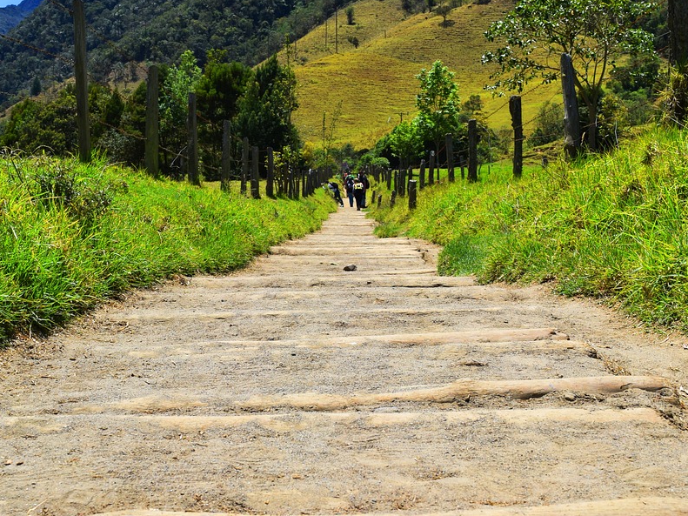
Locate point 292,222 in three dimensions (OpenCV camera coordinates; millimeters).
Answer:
(-1028, -719, 14870)

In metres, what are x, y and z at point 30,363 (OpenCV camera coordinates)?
(-1.40, 0.47, 3.33)

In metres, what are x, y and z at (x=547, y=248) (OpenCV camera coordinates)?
(1.57, -0.08, 5.78)

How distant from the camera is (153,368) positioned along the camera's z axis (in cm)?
322

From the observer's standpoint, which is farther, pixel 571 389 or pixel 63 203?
pixel 63 203

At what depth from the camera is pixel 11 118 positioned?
93.7 ft

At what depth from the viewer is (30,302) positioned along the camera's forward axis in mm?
3831

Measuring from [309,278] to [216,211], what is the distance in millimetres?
2748

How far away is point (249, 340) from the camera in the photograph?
3677mm

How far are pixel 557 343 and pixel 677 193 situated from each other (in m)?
2.06

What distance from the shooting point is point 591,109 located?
531 inches

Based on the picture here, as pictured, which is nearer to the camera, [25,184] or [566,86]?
[25,184]

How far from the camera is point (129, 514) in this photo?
5.51 ft

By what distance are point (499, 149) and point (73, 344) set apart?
124ft

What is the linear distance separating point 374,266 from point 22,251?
4497mm

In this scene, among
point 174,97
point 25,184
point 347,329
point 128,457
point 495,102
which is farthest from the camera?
point 495,102

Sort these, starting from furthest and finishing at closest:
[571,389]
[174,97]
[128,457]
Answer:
[174,97], [571,389], [128,457]

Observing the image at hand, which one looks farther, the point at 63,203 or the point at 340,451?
the point at 63,203

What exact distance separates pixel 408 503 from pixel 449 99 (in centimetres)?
5030

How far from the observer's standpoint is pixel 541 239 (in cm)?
602

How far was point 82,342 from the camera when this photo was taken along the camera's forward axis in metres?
3.80

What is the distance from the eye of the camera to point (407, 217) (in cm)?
1678

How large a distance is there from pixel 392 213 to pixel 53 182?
1608 cm
